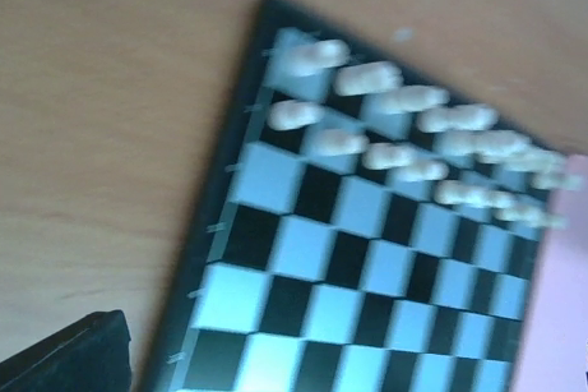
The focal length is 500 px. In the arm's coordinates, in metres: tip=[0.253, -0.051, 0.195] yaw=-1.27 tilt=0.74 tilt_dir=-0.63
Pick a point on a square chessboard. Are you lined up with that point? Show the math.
Square chessboard: pixel (342, 324)
Going straight down, the gripper lands at: (142, 226)
Error right in the picture ≈ 0.108 m
Error up in the picture ≈ -0.065 m
Picture right, in the arm's axes = (cos(yaw), sin(yaw)) = (cos(-1.27), sin(-1.27)) = (0.296, -0.955)
Picture up, in the arm's axes = (-sin(yaw), cos(yaw)) = (0.955, 0.296)
Move = error right × picture right + error up × picture up = 0.108 × (0.296, -0.955) + (-0.065) × (0.955, 0.296) = (-0.030, -0.122) m
New position = tip + move = (0.253, -0.051) + (-0.030, -0.122) = (0.223, -0.173) m
Distance to move = √((-0.030)² + (-0.122)²) = 0.126 m
Lined up (within 0.02 m)? 0.126 ≥ 0.02, so no
